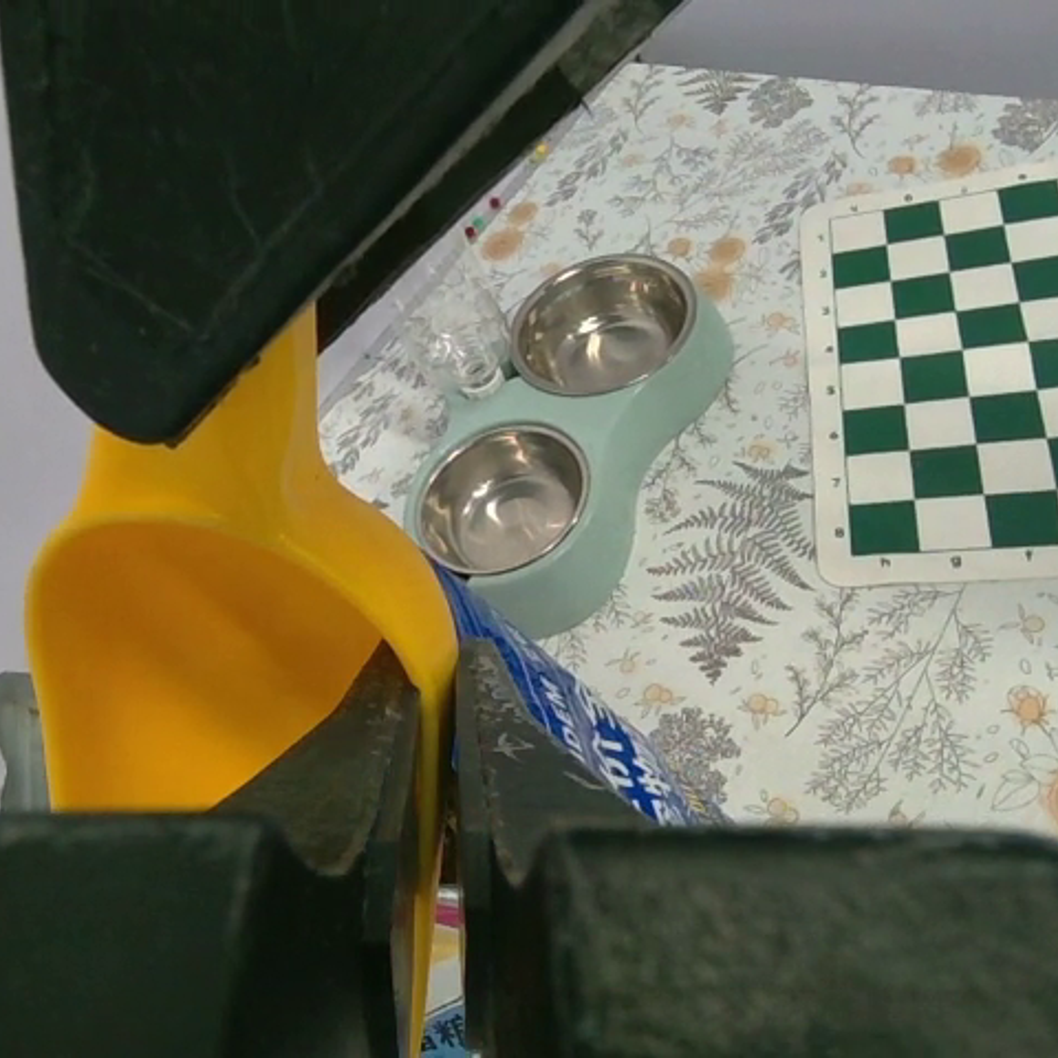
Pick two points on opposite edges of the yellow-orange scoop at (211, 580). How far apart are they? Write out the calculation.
True span ≈ 5.1 cm
Opposite edges: (36, 566), (443, 600)
Span in pixels = √((443 - 36)² + (600 - 566)²) = 408 px
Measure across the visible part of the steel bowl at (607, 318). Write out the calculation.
True span ≈ 13.4 cm
Opposite edges: (511, 355), (695, 294)
Span in pixels = √((695 - 511)² + (355 - 294)²) = 194 px
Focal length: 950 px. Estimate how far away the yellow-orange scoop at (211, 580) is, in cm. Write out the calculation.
Distance from the camera = focal length × true span / span in pixels = 950 × 5.1 / 408 = 11.9 cm
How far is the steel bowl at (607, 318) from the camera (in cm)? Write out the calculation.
Distance from the camera = focal length × true span / span in pixels = 950 × 13.4 / 194 = 65.6 cm
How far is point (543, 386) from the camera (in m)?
0.656
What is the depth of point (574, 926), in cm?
3.3
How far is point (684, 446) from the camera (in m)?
0.652
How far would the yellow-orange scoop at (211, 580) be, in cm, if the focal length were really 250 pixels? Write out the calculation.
Distance from the camera = focal length × true span / span in pixels = 250 × 5.1 / 408 = 3.1 cm
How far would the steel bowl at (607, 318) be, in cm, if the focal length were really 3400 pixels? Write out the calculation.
Distance from the camera = focal length × true span / span in pixels = 3400 × 13.4 / 194 = 234.8 cm
